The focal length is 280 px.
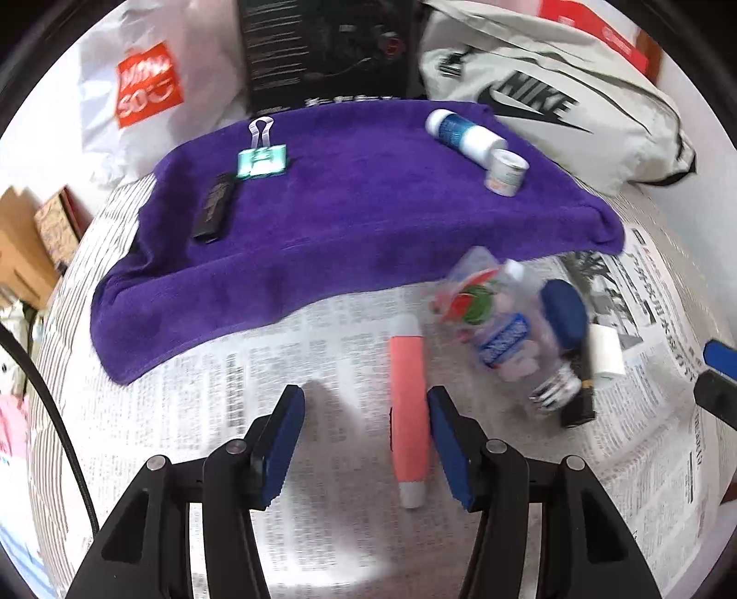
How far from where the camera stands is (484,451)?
0.072 m

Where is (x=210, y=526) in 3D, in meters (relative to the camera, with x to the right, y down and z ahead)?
(-0.035, 0.047, 0.044)

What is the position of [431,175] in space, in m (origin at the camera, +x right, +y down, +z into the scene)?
(0.055, -0.118, 0.205)

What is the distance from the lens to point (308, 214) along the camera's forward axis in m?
0.178

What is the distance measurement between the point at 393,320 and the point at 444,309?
0.090 feet

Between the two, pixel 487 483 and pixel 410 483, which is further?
pixel 410 483

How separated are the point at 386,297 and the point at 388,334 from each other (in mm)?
22

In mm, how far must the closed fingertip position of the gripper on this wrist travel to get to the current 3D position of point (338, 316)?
41

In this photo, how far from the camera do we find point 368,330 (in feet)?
0.464

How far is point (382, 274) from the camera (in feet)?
0.468

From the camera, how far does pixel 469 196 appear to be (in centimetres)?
19.2

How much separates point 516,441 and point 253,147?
0.911 ft

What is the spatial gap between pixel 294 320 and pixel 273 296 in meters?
0.019

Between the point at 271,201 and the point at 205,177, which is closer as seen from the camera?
the point at 271,201

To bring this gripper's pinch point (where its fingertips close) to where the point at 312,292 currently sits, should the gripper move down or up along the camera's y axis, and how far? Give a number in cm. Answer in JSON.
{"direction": "up", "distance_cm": 4.8}

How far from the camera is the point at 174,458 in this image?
4.09 inches

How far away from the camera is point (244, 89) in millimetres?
245

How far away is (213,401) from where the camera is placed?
122 millimetres

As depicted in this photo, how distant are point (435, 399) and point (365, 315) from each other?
59 millimetres

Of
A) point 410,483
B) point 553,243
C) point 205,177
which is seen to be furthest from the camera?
point 205,177

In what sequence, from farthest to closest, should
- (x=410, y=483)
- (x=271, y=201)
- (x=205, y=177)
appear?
(x=205, y=177) > (x=271, y=201) > (x=410, y=483)

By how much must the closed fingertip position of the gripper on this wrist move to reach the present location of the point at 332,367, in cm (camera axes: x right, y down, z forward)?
(-1.5, -1.2, 0.1)

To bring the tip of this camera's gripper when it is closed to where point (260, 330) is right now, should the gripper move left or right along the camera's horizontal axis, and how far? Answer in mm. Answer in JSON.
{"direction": "left", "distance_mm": 54}

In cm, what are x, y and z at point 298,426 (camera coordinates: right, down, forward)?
(-2.6, 4.3, 10.6)

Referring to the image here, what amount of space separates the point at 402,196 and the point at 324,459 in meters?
0.172

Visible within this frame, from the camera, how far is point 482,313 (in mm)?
115

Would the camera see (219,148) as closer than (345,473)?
No
